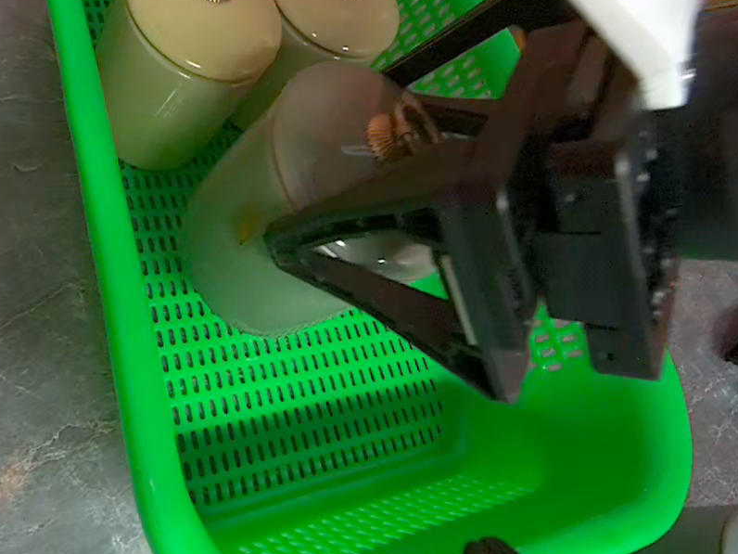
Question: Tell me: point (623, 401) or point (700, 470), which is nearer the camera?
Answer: Point (623, 401) is nearer.

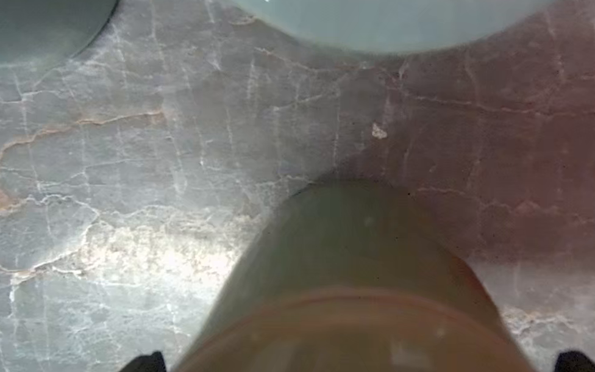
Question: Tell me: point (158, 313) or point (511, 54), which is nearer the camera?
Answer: Point (511, 54) is nearer.

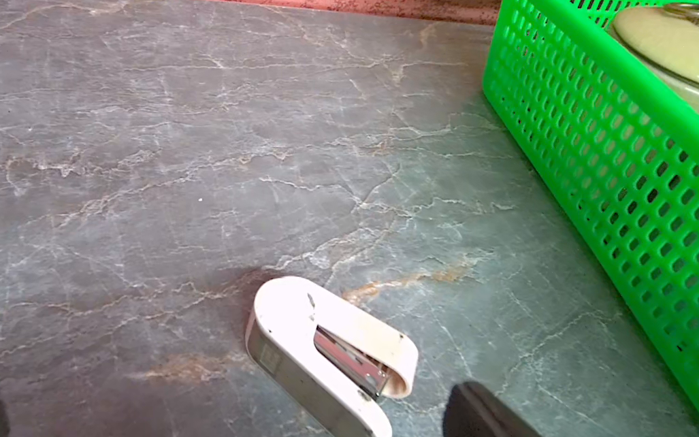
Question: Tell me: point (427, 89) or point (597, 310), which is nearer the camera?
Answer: Point (597, 310) is nearer.

